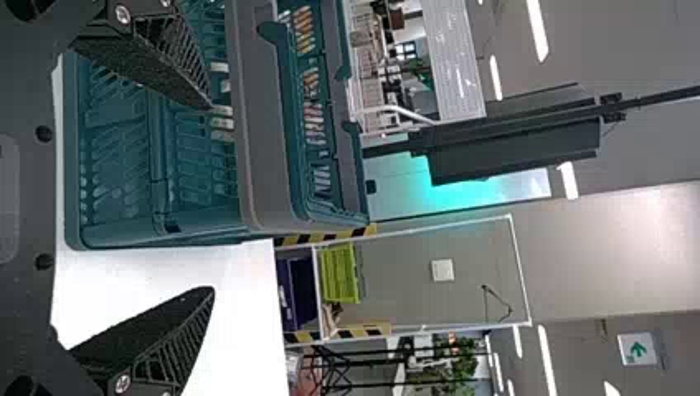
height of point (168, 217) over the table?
0.118 metres
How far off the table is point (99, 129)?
0.034 metres
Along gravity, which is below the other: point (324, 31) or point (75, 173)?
Point (75, 173)
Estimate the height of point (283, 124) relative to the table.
0.237 metres
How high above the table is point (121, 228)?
0.069 metres
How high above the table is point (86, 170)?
0.020 metres
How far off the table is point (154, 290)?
0.000 metres
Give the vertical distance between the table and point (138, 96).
0.084 metres
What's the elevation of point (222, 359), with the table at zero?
0.000 metres
